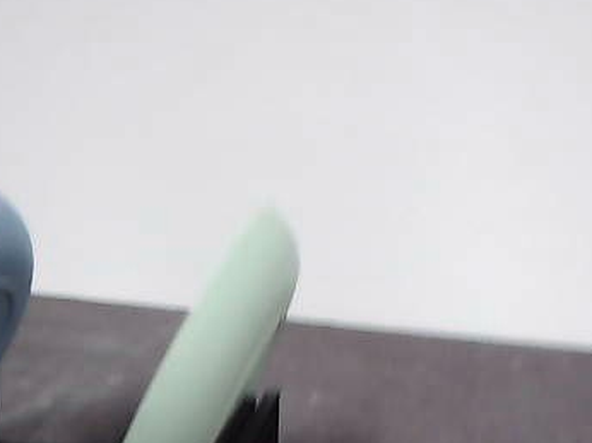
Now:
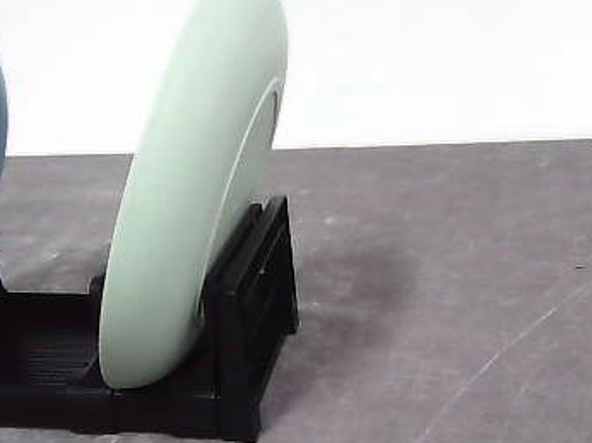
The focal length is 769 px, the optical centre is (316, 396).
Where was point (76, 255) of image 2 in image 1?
[69, 405]
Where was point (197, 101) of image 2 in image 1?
[215, 329]
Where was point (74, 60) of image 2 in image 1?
[93, 219]
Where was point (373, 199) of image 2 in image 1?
[357, 382]
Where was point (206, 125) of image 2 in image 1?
[220, 348]
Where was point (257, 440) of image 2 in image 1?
out of view
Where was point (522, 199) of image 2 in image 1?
[495, 400]
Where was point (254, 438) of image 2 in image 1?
out of view
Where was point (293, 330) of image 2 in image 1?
out of view
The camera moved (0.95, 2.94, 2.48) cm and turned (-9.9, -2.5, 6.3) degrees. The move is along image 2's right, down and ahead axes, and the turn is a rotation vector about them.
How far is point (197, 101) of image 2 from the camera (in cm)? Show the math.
Match in image 1: (215, 329)
Lens distortion: small
With the camera's turn undone = (215, 329) rotated by (9.9, 2.5, -6.3) degrees = (232, 203)
Parallax in y = 203 - 101 = 102 px
Pixels from centre = 203 - 396 = -193 px
Depth = (focal length · move down - pixels from centre · move ahead) / parallax = (769 · 2.94 - (-193) · 2.48) / 102 = (2260.86 - (-478.64)) / 102 = 2739.5 / 102 = 26.9 cm
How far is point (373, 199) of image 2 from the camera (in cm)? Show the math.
Match in image 1: (357, 382)
Lens distortion: small
With the camera's turn undone = (357, 382) rotated by (9.9, 2.5, -6.3) degrees = (383, 241)
Parallax in y = 241 - 199 = 42 px
Pixels from centre = 241 - 396 = -155 px
Depth = (focal length · move down - pixels from centre · move ahead) / parallax = (769 · 2.94 - (-155) · 2.48) / 42 = (2260.86 - (-384.4)) / 42 = 2645.26 / 42 = 63.0 cm
